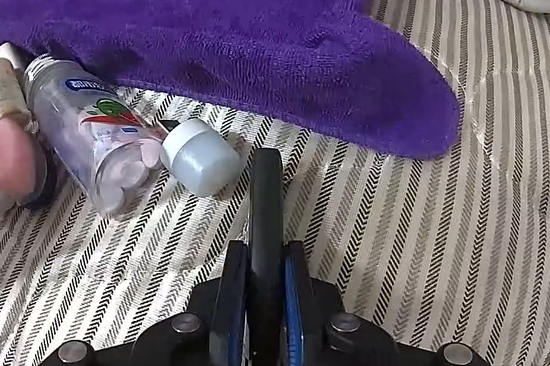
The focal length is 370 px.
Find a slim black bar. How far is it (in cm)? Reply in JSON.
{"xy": [265, 230], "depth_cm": 11.2}
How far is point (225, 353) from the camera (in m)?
0.069
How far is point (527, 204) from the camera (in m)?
0.126
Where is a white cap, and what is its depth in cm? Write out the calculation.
Pixel: (183, 137)
Opposite edges: (161, 158), (202, 121)
Span in pixels = √((202 − 161)² + (158 − 121)²) = 55 px
Real span ≈ 2.0 cm
Distance = focal length × real span ÷ span in pixels = 370 × 2.0 ÷ 55 = 13.5 cm
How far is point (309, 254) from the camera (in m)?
0.127
